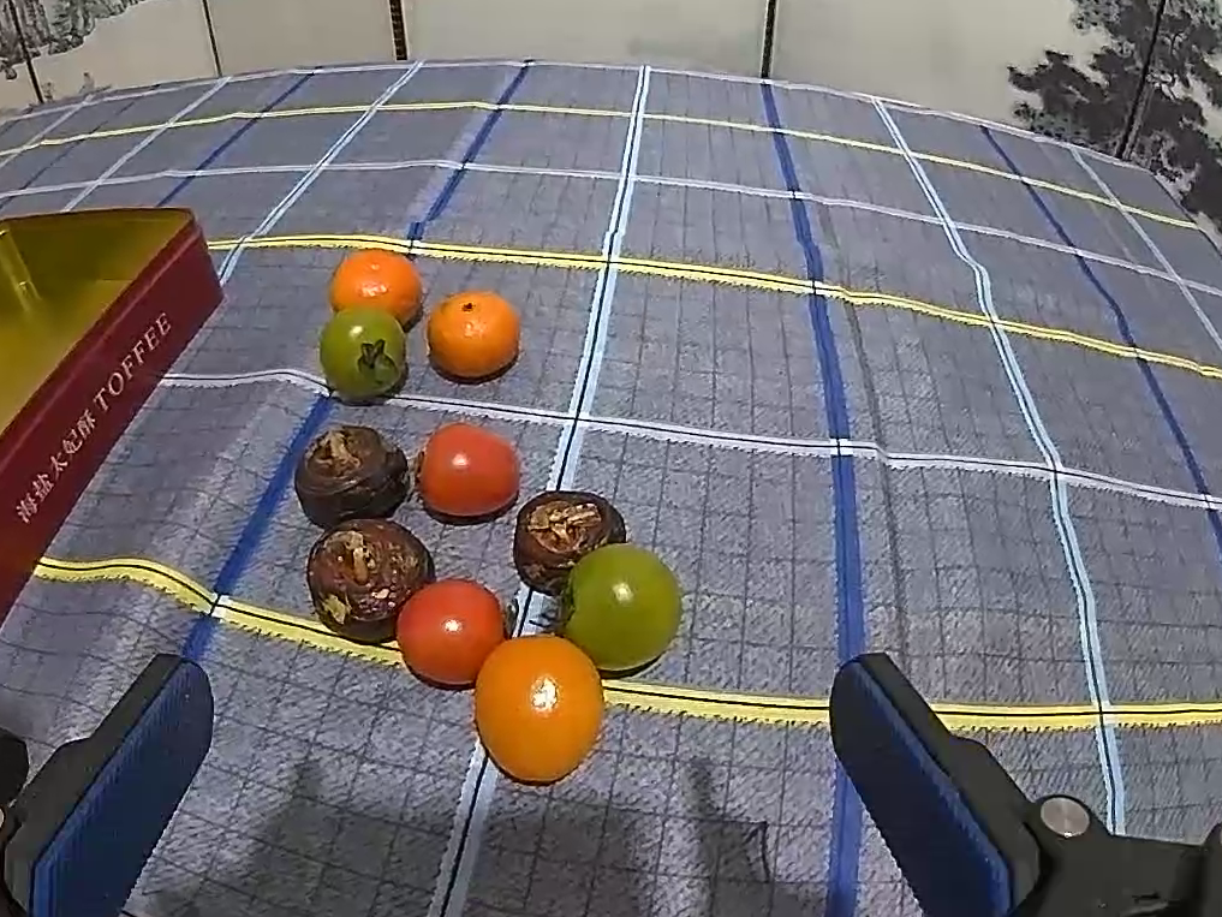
In a depth image where larger numbers mean farther from the camera, which would have the smaller value, the orange tomato near [476, 327] or the green tomato near [623, 597]?

The green tomato.

After exchanging the positions of the green tomato near [623, 597] and the orange tomato near [476, 327], would the camera see the orange tomato near [476, 327] as the nearer of the two?

Yes.

